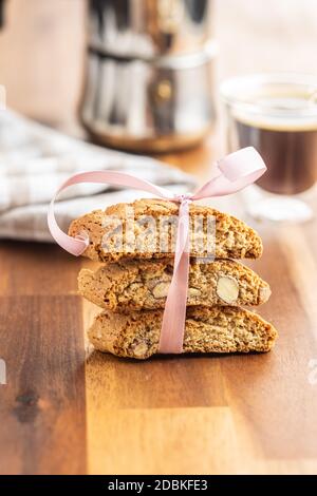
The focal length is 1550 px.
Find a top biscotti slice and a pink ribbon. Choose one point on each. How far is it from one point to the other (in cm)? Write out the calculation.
Top biscotti slice: at (162, 229), depth ≈ 61.9 cm
Pink ribbon: at (219, 185), depth ≈ 63.6 cm
Offset across the image ≈ 3.0 cm
Depth offset = 63.6 - 61.9 = 1.7 cm
Straight-line distance = √(offset across the image² + depth offset²) = √(3.0² + 1.7²) = 3.4 cm
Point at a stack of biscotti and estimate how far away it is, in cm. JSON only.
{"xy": [153, 275], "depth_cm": 62.2}
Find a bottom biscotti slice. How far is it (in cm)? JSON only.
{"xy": [197, 331], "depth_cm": 63.1}
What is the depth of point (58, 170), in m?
0.78
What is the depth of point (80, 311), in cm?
67.8
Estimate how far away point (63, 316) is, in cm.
67.4
